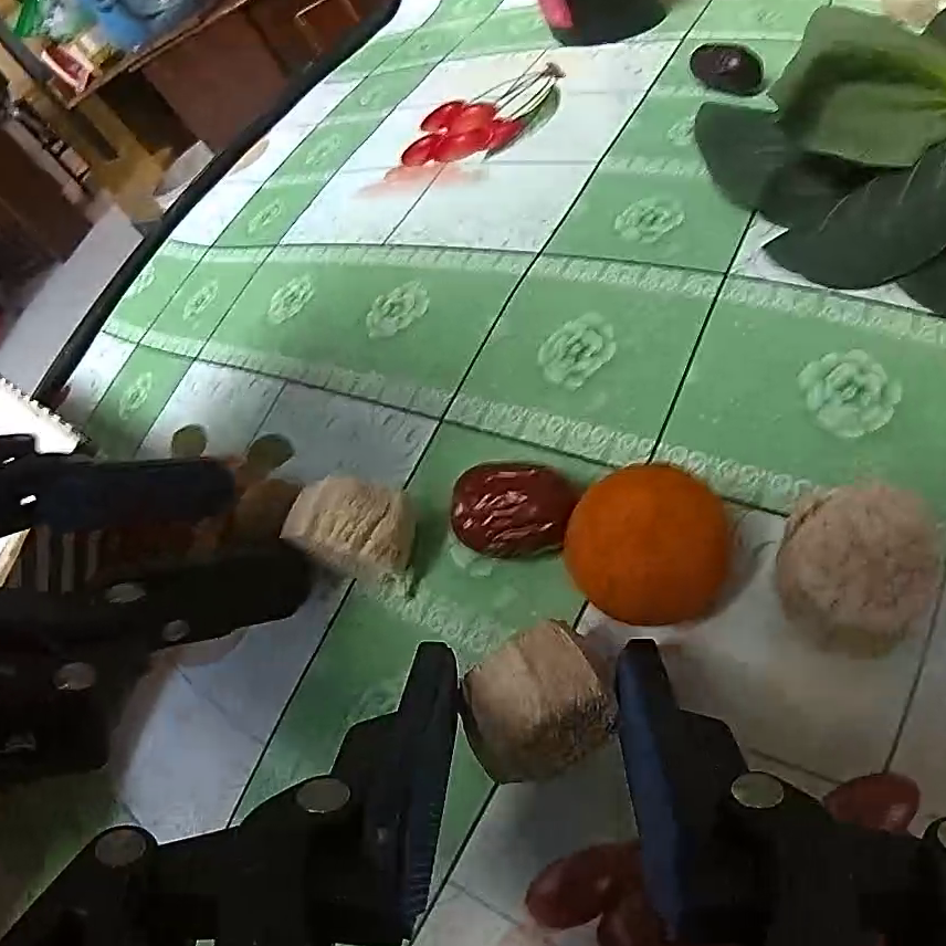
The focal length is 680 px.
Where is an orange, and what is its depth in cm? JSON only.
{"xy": [643, 547], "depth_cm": 11.5}
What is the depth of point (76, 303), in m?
2.392
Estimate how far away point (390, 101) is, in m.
0.303
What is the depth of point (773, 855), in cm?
6.5
